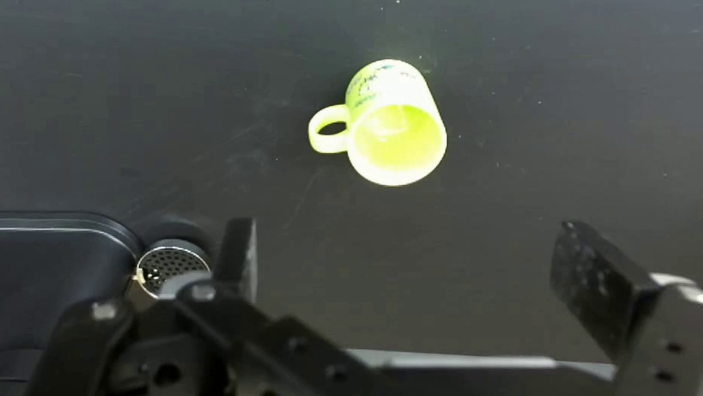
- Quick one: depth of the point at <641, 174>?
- 0.643 metres
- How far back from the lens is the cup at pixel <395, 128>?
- 0.571 metres
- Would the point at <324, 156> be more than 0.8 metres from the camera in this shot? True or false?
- false
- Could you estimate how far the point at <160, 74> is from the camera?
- 0.546 metres
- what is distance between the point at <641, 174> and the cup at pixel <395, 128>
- 0.286 metres
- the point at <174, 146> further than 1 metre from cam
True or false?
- false
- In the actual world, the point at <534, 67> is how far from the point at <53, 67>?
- 0.481 metres
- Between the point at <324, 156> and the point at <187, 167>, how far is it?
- 0.155 metres
